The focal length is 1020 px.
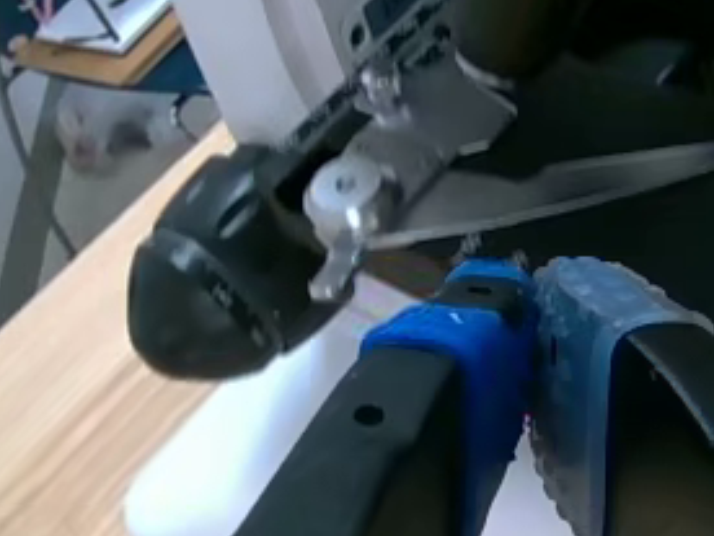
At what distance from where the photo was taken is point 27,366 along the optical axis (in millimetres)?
465

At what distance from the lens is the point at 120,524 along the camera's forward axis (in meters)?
0.393

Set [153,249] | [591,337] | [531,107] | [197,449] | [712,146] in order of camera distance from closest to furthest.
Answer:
1. [591,337]
2. [712,146]
3. [531,107]
4. [153,249]
5. [197,449]

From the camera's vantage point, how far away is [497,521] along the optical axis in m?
0.284

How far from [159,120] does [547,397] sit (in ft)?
5.425

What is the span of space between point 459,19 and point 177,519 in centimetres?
21.1

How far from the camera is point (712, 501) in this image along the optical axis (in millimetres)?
86

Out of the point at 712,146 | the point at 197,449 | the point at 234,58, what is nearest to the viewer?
the point at 712,146

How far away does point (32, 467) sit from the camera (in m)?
0.425

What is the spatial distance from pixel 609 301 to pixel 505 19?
7.5cm

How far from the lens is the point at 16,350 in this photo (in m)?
0.473

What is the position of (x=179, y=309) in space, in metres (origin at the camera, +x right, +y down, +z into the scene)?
(-0.044, 0.011, 0.260)

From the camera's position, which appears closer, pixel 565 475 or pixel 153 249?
pixel 565 475

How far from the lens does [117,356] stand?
451mm

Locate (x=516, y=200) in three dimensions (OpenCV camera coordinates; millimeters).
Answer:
(28, -12, 178)

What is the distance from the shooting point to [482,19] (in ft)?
0.567

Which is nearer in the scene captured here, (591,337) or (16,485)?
(591,337)

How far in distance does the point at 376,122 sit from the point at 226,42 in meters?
0.054

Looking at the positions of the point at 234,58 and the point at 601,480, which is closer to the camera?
the point at 601,480

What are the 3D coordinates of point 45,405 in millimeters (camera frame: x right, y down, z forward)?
(-133, 59, 446)

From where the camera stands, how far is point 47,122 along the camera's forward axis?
167.1cm

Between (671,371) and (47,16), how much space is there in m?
1.250

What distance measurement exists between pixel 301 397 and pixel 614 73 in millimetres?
168
